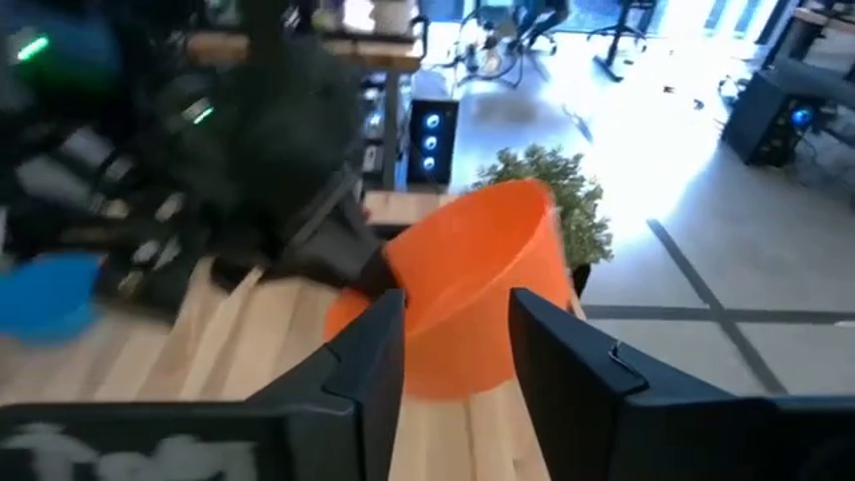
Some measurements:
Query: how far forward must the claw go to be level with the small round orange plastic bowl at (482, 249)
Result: 133 mm
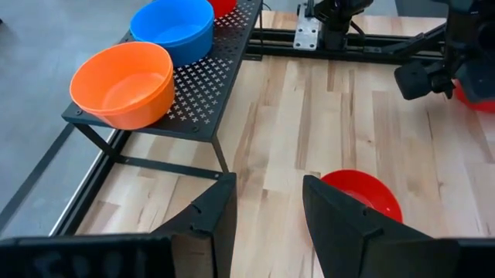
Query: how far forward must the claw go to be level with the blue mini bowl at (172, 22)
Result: 344 mm
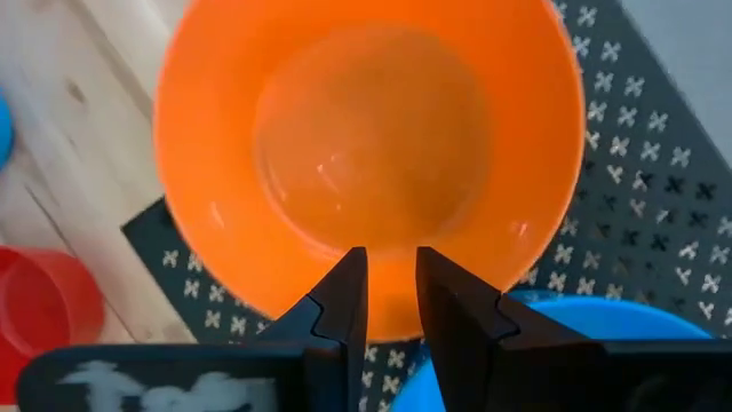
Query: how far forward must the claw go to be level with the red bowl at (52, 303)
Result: 161 mm
